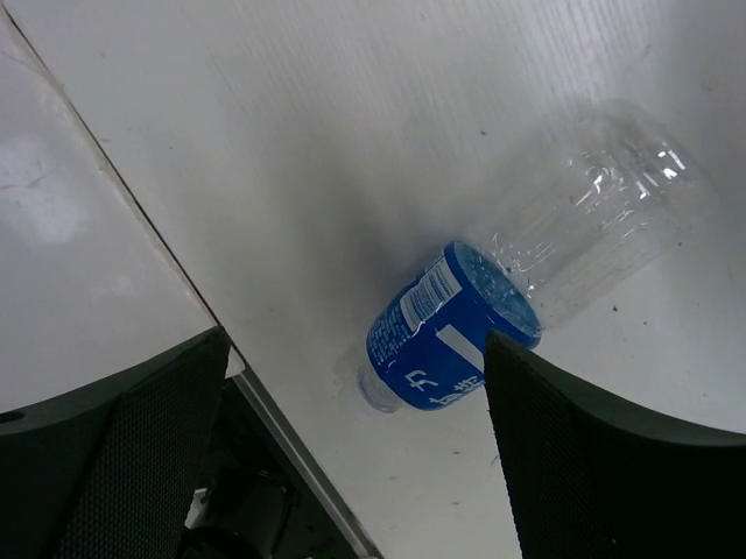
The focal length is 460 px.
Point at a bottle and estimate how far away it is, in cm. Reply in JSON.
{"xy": [602, 191], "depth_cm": 22.8}
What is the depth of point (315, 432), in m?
0.34
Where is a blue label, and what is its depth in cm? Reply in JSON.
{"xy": [426, 342], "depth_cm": 21.3}
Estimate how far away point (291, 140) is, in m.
0.25
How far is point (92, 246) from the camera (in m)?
0.30
